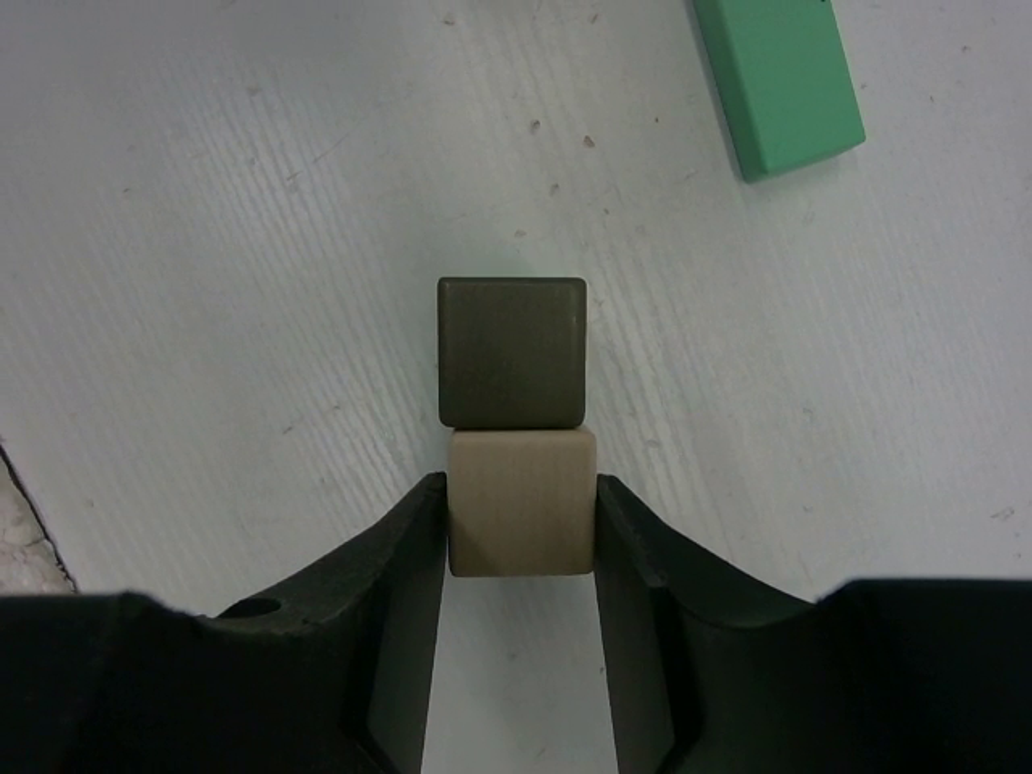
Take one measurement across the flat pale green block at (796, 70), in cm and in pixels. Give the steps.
True size ≈ 3.3 cm
Endpoints: (718, 93), (845, 56)
Size in the image = √((845 - 718)² + (93 - 56)²) = 132 px
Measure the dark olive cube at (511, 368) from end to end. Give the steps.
True size ≈ 2.9 cm
Endpoints: (511, 278), (511, 429)
Size in the image = 429 - 278 = 151 px
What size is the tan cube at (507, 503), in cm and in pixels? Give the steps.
True size ≈ 2.9 cm
Endpoints: (449, 505), (594, 501)
Size in the image = √((594 - 449)² + (505 - 501)²) = 145 px
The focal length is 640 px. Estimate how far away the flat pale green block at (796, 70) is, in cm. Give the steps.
Depth = focal length × true size / size in the image = 640 × 3.3 / 132 = 16.0 cm
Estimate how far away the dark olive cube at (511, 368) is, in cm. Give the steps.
Depth = focal length × true size / size in the image = 640 × 2.9 / 151 = 12.3 cm
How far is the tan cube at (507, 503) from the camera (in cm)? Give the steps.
Depth = focal length × true size / size in the image = 640 × 2.9 / 145 = 12.8 cm
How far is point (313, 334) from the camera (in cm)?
17.8
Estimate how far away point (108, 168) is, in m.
0.171
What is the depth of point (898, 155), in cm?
18.1
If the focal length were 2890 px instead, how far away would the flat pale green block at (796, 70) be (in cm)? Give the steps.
Depth = focal length × true size / size in the image = 2890 × 3.3 / 132 = 72.2 cm
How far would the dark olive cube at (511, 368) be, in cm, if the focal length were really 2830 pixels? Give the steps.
Depth = focal length × true size / size in the image = 2830 × 2.9 / 151 = 54.4 cm
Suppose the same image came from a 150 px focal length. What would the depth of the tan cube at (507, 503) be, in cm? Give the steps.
Depth = focal length × true size / size in the image = 150 × 2.9 / 145 = 3.0 cm
